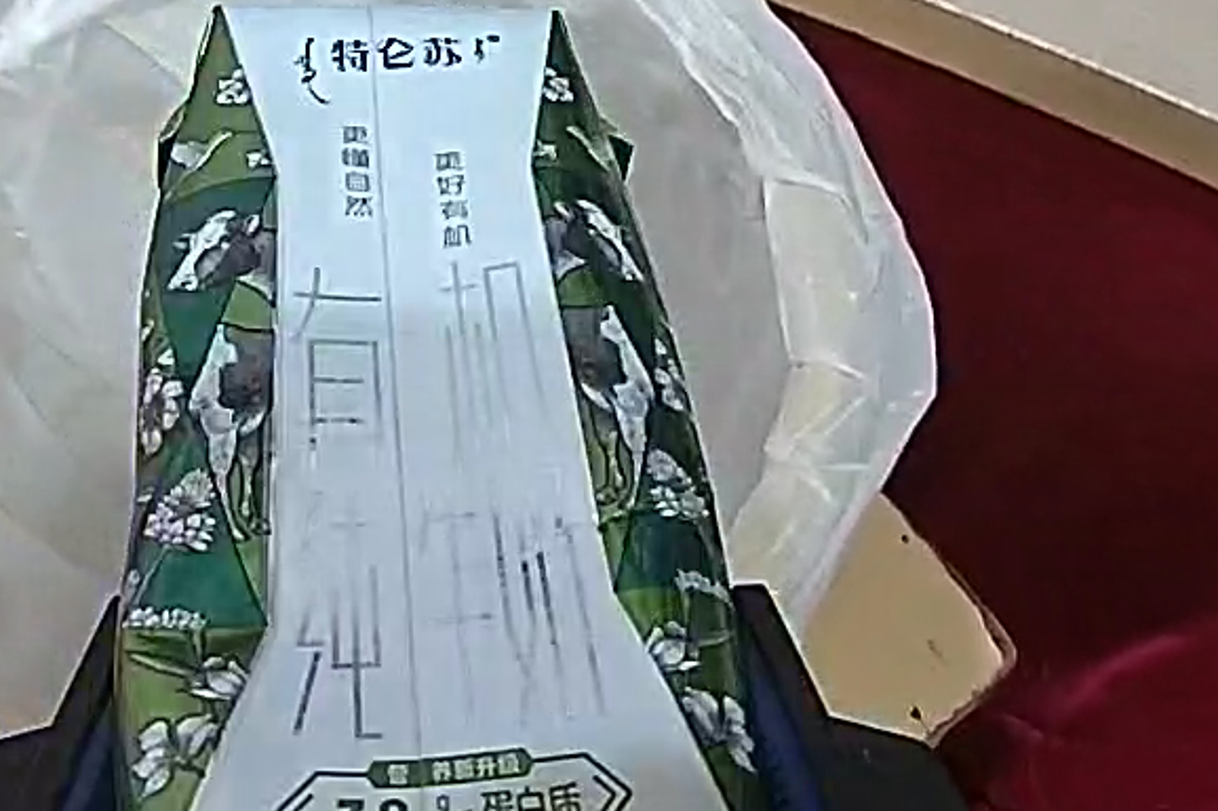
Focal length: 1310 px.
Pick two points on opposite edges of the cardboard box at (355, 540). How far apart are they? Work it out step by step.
Real span ≈ 5.0 cm
Endpoints: (132, 562), (713, 507)
Span in the image = √((713 − 132)² + (562 − 507)²) = 584 px
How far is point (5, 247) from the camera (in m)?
0.34
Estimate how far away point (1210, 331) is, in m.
0.35
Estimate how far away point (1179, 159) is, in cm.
22.1
